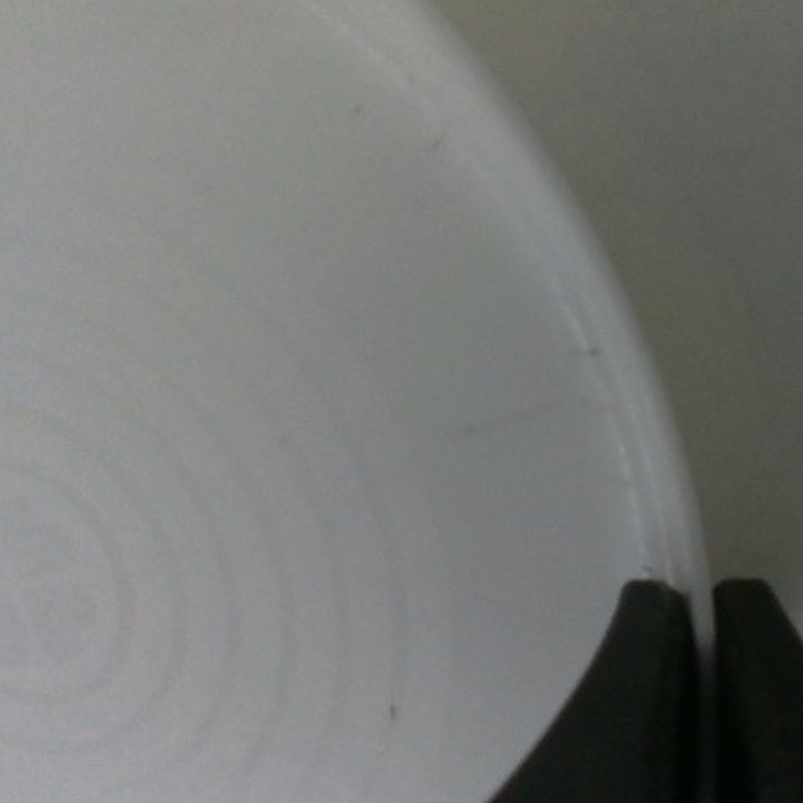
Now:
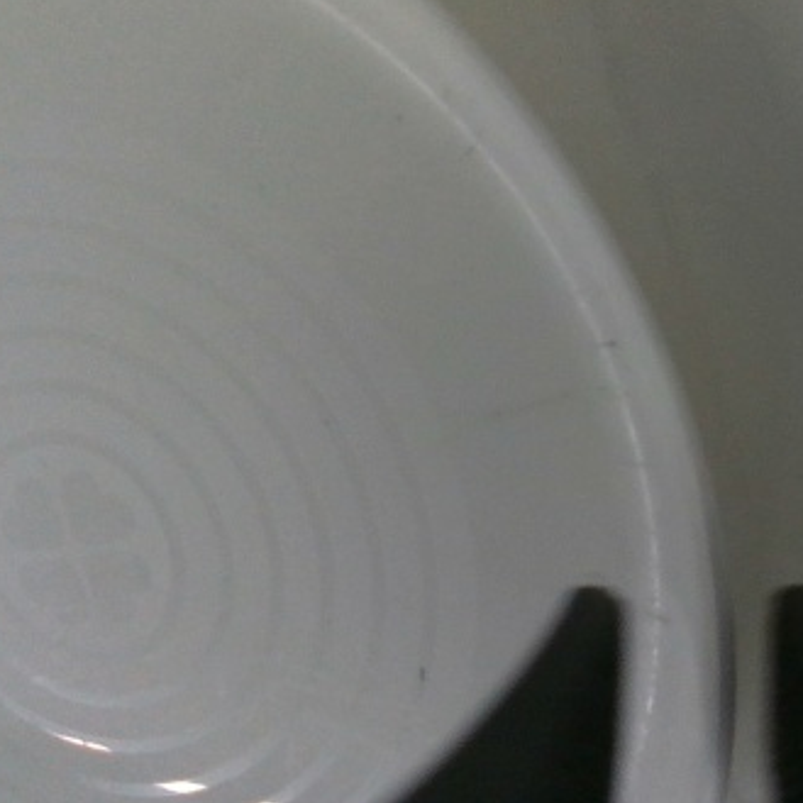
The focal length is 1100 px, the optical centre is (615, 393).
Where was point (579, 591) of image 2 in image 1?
on the gripper
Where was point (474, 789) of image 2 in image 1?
on the gripper
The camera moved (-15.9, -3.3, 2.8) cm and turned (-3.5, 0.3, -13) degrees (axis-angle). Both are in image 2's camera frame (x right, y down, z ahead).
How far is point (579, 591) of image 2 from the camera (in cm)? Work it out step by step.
In image 1: it moves with the camera, so can't triangulate
Depth ≈ 12.3 cm
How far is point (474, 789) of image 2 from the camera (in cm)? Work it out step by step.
In image 1: it moves with the camera, so can't triangulate
Depth ≈ 7.8 cm
